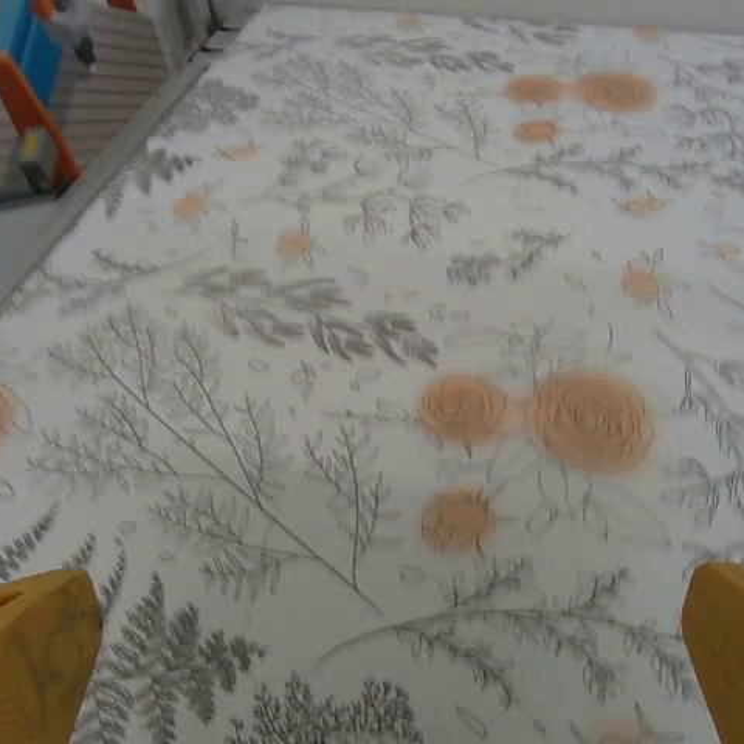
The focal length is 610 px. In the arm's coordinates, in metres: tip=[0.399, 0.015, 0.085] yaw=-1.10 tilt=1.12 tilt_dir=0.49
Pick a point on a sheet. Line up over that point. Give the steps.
Sheet: at (458, 332)
Going straight down, the gripper lands at: (404, 700)
Gap right in the picture ≈ 0.022 m
Gap up in the picture ≈ 0.120 m
Picture right, in the arm's axes = (cos(yaw), sin(yaw)) = (cos(-1.10), sin(-1.10)) = (0.454, -0.891)
Picture up, in the arm's axes = (-sin(yaw), cos(yaw)) = (0.891, 0.454)
Move = gap right × picture right + gap up × picture up = 0.022 × (0.454, -0.891) + 0.120 × (0.891, 0.454) = (0.117, 0.035) m
Goal = tip + move = (0.399, 0.015) + (0.117, 0.035) = (0.516, 0.050) m
Distance to move = √(0.117² + 0.035²) = 0.122 m
Lined up before the move (within 0.02 m)? 0.122 ≥ 0.02, so no
